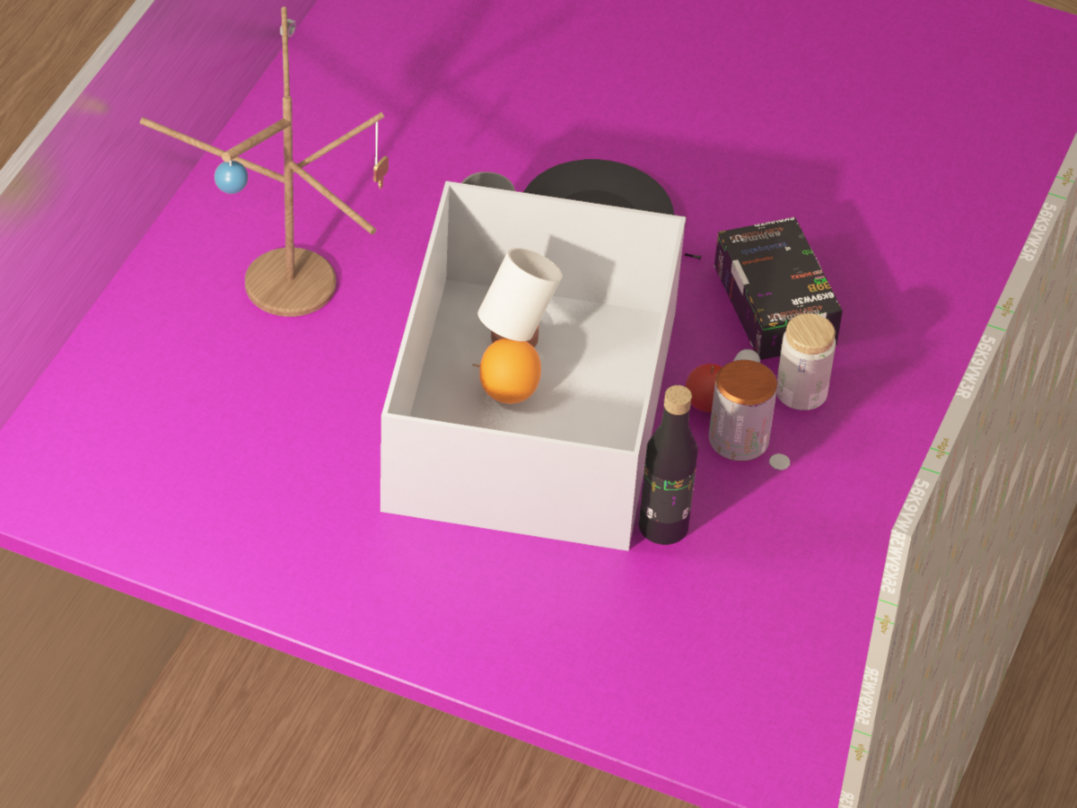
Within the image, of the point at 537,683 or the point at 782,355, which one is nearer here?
the point at 537,683

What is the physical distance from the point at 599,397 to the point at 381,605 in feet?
1.390

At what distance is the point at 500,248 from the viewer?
4.073m

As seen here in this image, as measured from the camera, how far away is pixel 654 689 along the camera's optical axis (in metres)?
3.707

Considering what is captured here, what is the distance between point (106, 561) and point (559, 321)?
672 mm

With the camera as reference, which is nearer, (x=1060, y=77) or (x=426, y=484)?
(x=426, y=484)

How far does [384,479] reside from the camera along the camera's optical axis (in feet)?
12.550

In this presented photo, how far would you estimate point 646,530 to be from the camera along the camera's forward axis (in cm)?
384.8

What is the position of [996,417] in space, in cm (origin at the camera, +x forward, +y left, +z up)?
(355.2, -50.2, -1.4)

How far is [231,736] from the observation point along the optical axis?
472.0 cm

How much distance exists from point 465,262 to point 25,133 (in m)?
1.681

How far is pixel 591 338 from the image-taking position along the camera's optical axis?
13.362 feet

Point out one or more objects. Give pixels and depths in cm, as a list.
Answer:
- coin [779, 461]: 394.8 cm
- box [773, 281]: 406.8 cm

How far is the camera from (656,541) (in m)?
3.852

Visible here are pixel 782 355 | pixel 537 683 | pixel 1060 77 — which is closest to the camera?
pixel 537 683

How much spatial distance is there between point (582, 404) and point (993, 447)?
0.591 metres

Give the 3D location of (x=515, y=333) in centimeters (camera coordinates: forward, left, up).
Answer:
(395.0, 2.8, 8.6)

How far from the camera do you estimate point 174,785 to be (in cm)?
465.8
